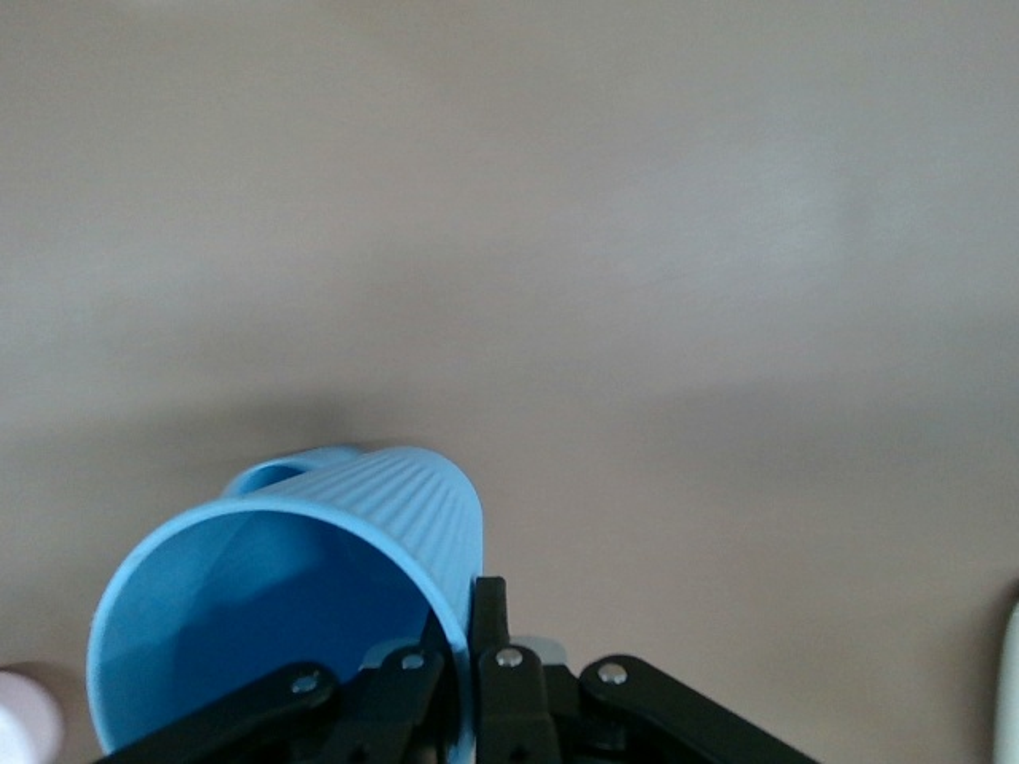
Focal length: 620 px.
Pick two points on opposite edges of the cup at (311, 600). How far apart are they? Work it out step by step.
Physical span ≈ 7.6 cm
Endpoints: (104, 594), (469, 605)
Span in pixels = √((469 - 104)² + (605 - 594)²) = 365 px
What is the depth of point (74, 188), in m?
0.465
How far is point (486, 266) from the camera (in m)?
0.467
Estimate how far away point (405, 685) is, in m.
0.109
